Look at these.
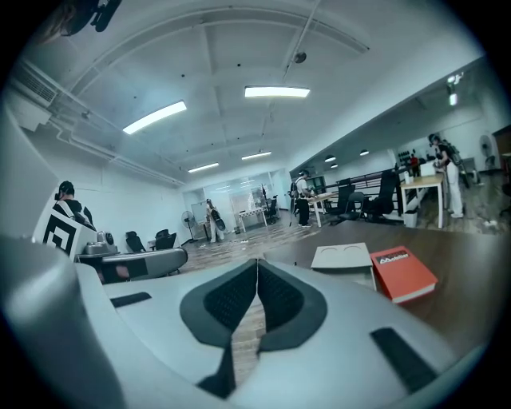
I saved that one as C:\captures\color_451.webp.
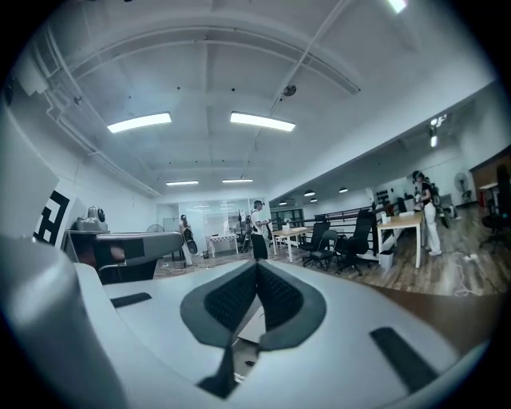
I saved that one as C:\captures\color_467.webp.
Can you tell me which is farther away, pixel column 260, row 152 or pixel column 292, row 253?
pixel column 260, row 152
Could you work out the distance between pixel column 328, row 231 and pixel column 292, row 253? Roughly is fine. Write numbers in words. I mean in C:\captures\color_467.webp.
one hundred seventy-two centimetres
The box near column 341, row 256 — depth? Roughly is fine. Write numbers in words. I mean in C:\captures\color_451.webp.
forty-two centimetres
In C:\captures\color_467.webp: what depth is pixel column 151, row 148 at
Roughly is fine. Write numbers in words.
two hundred ninety-two centimetres
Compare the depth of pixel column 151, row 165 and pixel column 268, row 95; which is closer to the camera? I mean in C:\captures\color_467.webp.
pixel column 268, row 95
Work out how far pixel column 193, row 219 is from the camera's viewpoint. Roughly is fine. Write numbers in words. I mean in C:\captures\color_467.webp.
four hundred seventy-seven centimetres
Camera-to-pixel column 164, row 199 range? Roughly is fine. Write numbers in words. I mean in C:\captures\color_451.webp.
four hundred two centimetres
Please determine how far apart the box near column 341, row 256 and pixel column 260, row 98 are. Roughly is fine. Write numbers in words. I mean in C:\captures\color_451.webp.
three hundred sixty-six centimetres
